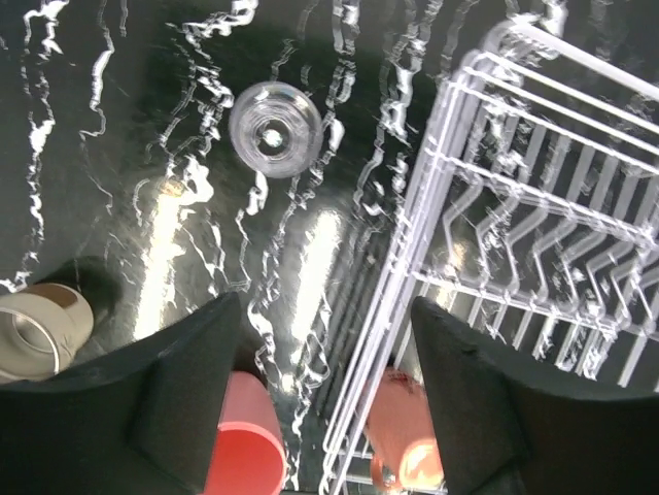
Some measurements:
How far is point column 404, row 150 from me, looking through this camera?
Point column 404, row 150 sits about 14.7 inches away.

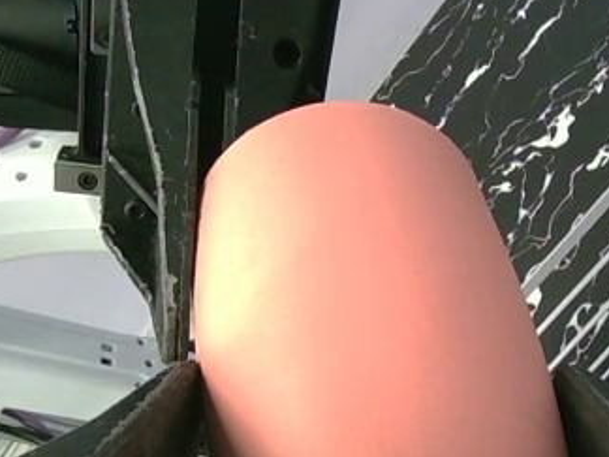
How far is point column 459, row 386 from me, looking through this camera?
Point column 459, row 386 sits about 4.6 inches away.

